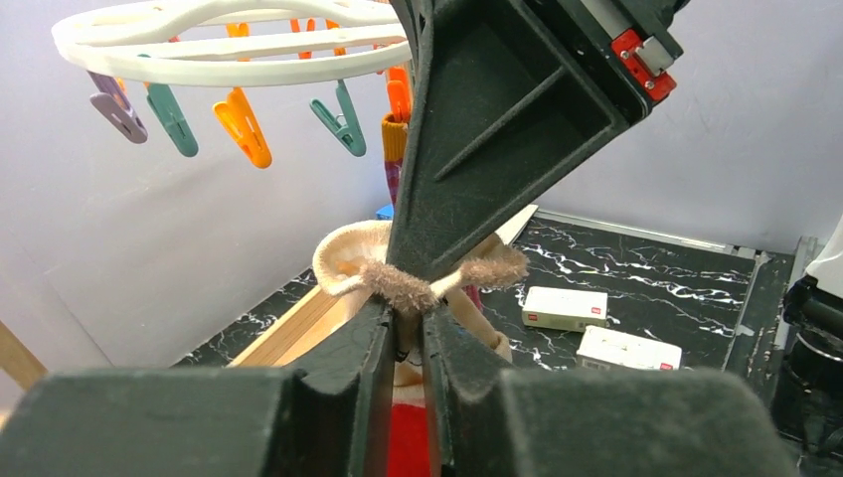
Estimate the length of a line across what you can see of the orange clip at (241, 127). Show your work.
Physical size ≈ 5.6 cm
Opposite edges: (226, 97), (262, 168)
Size in the image = sqrt((262 - 226)^2 + (168 - 97)^2) = 80 px
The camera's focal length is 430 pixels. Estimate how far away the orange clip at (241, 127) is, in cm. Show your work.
Distance from the camera = focal length * physical size / size in the image = 430 * 5.6 / 80 = 30.1 cm
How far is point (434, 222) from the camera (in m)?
0.13
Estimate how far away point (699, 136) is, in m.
0.68
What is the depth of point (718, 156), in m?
0.67
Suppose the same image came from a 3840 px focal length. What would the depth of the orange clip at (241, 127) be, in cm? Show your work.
Distance from the camera = focal length * physical size / size in the image = 3840 * 5.6 / 80 = 268.8 cm
